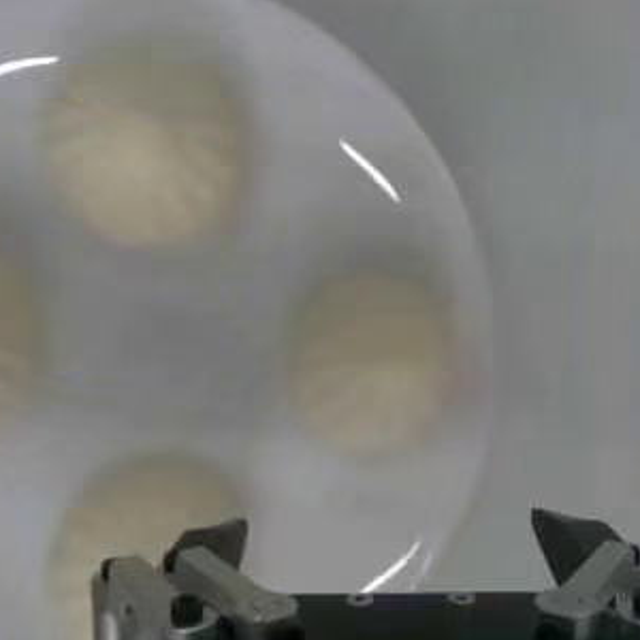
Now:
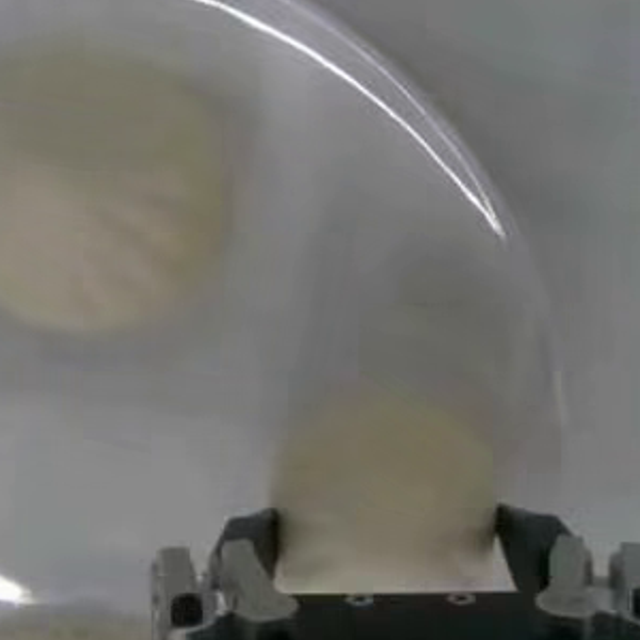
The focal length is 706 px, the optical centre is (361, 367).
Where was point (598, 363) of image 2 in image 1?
[501, 255]
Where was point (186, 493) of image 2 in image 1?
[229, 362]
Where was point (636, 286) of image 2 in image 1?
[521, 199]
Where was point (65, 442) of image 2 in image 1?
[139, 332]
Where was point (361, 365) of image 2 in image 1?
[340, 263]
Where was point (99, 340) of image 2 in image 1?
[157, 256]
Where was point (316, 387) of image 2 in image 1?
[311, 280]
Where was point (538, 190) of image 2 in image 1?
[446, 134]
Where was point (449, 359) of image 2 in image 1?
[399, 254]
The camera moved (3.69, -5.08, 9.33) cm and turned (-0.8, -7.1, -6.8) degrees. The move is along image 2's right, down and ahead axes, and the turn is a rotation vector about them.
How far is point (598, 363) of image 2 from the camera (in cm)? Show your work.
In image 1: (501, 255)
Lens distortion: small
Corrected for the turn = (501, 255) rotated by (0.8, 7.1, 6.8) degrees = (608, 264)
Shift in y = 264 − 363 = -99 px
Pixels from centre = 264 − 367 = -103 px
Depth = (focal length × move down − pixels from centre × move ahead) ÷ shift = (706 × (-5.08) − (-103) × 9.33) ÷ (-99) = (-3586.48 − (-960.99)) ÷ (-99) = -2625.49 ÷ (-99) = 26.5 cm
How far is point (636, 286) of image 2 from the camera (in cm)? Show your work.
In image 1: (521, 199)
Lens distortion: small
Corrected for the turn = (521, 199) rotated by (0.8, 7.1, 6.8) degrees = (637, 208)
Shift in y = 208 − 286 = -78 px
Pixels from centre = 208 − 367 = -159 px
Depth = (focal length × move down − pixels from centre × move ahead) ÷ shift = (706 × (-5.08) − (-159) × 9.33) ÷ (-78) = (-3586.48 − (-1483.47)) ÷ (-78) = -2103.01 ÷ (-78) = 27.0 cm
